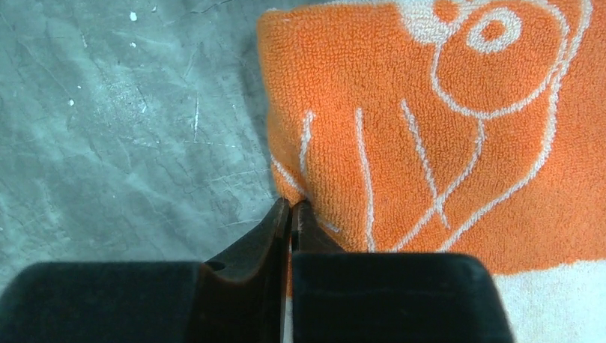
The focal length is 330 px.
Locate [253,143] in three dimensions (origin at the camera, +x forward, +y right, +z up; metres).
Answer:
(0.147, -0.022, 0.013)

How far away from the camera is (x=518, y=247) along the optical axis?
15.2 cm

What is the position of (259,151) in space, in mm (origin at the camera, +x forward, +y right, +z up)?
(148, -20, 9)

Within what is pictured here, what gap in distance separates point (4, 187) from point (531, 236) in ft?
0.780

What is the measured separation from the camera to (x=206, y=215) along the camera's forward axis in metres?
0.153

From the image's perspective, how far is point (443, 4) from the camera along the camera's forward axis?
120 millimetres

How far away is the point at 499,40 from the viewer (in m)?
0.123

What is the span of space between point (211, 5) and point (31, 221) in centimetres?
12.4

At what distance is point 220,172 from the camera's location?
0.149 metres

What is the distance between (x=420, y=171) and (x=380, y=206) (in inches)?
0.88

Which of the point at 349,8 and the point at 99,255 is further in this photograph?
the point at 99,255

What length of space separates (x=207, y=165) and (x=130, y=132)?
3.5cm

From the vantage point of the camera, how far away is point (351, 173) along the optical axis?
132 mm

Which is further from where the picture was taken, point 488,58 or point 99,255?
point 99,255

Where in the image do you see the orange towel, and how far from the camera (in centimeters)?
(446, 138), 13.3 centimeters

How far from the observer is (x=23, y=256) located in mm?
148

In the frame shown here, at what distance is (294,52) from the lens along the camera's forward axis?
4.60 inches
